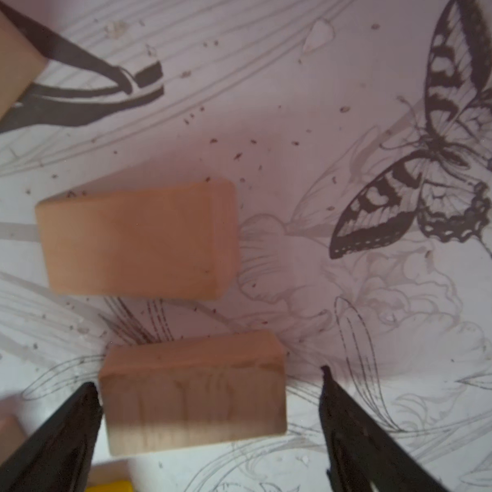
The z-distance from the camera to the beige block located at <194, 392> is 9.1 cm.
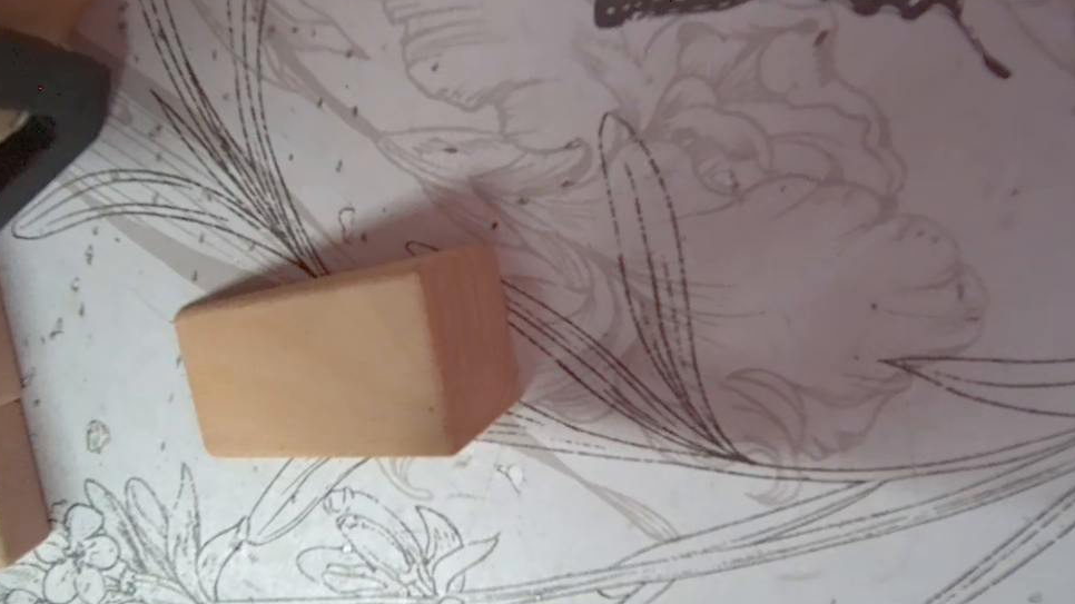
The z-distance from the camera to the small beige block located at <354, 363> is 12.8 cm.
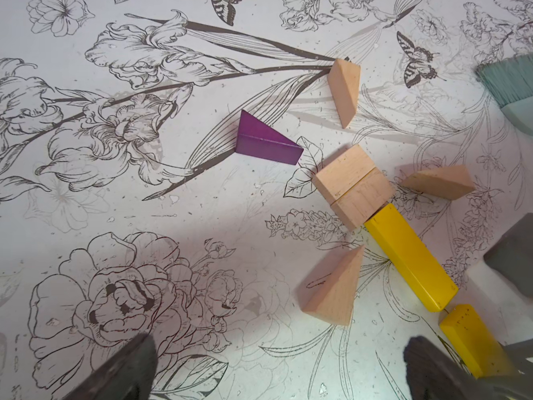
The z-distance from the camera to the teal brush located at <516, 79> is 37.8 cm.
